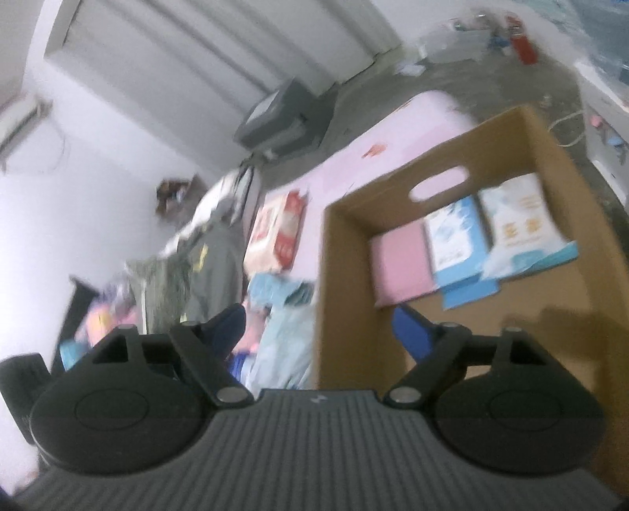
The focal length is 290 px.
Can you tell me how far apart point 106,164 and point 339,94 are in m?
2.343

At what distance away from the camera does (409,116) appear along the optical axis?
54.9cm

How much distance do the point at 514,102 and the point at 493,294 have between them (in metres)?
1.073

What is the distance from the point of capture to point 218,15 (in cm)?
164.6

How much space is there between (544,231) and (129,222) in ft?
9.862

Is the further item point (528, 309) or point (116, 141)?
point (116, 141)

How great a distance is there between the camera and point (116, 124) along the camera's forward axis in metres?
2.116

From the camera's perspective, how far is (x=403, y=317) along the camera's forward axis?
0.383ft

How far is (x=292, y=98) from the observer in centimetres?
169.9

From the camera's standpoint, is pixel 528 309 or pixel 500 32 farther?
pixel 500 32

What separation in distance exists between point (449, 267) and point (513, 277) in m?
0.077

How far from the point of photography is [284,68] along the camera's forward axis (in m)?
2.052

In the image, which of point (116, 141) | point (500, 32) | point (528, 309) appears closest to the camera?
point (528, 309)

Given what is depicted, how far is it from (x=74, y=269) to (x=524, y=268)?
278.7cm

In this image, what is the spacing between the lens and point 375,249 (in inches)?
15.91

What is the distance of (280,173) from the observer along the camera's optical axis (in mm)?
2031

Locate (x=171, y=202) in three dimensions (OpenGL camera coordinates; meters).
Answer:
(-1.464, 0.377, -2.618)

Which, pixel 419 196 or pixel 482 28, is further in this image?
pixel 482 28

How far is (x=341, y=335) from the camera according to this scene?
1.036ft

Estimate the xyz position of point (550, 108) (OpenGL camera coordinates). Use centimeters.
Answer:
(87.4, 50.0, -76.6)

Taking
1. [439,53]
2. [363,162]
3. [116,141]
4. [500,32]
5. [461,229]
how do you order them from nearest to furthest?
1. [461,229]
2. [363,162]
3. [500,32]
4. [439,53]
5. [116,141]

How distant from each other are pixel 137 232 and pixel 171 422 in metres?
2.970

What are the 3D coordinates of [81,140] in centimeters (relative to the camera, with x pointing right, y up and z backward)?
(-241.4, 102.0, -210.3)
